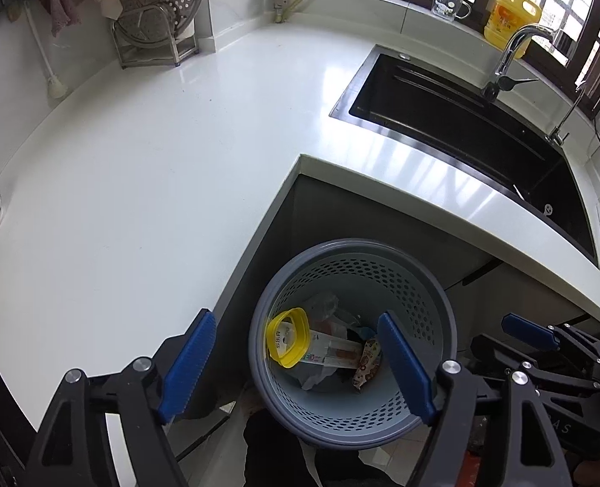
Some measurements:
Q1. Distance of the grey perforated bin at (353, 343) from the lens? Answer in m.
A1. 0.464 m.

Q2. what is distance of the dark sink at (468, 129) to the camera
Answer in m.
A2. 0.576 m.

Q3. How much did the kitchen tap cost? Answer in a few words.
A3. Can't tell from the photo.

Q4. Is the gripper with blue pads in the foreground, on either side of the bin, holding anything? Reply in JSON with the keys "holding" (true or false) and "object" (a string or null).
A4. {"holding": false, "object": null}

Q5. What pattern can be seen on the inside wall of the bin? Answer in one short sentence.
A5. The inside wall of the bin has bands of small holes.

